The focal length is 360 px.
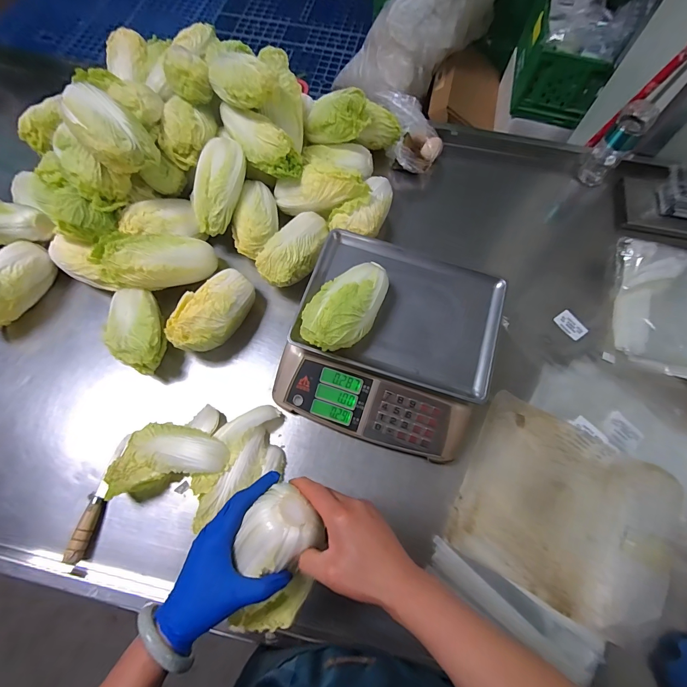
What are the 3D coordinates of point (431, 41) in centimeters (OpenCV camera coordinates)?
(28.7, -98.0, 115.8)

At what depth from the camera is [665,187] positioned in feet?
2.418

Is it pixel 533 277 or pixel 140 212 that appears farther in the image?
pixel 533 277

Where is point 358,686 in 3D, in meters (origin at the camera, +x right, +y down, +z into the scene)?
(0.014, 0.328, 0.341)

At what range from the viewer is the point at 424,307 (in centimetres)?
60.5

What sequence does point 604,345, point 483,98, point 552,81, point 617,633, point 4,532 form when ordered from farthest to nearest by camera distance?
point 483,98 → point 552,81 → point 604,345 → point 4,532 → point 617,633

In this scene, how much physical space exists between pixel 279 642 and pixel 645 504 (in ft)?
1.842

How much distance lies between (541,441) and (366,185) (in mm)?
551

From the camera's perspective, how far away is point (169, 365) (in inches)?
24.90

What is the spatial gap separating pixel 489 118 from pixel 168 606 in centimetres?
162.9

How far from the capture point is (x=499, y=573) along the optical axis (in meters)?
0.525

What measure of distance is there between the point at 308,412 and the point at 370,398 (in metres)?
0.106

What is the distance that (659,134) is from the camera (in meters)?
0.738

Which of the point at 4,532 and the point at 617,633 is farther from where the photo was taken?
the point at 4,532

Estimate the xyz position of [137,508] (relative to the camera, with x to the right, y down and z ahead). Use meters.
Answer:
(-0.332, 0.266, 0.575)

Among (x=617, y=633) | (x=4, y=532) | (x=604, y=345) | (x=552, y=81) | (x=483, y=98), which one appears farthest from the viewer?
(x=483, y=98)

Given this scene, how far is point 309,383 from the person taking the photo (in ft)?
1.929

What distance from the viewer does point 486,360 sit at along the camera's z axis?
0.567 m

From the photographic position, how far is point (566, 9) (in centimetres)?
93.2

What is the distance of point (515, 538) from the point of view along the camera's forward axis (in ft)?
1.808

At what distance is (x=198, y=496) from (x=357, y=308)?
1.262 feet

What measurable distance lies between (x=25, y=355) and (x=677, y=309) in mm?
1200

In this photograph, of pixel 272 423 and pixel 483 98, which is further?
pixel 483 98
